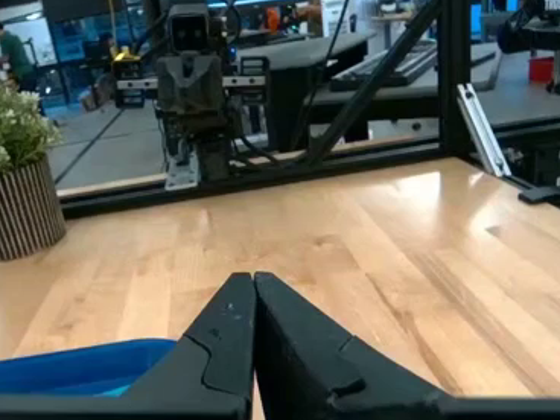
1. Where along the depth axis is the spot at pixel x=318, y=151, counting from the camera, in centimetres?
Around 79.4 cm
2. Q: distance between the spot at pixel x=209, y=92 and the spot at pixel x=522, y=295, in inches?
Around 14.4 in
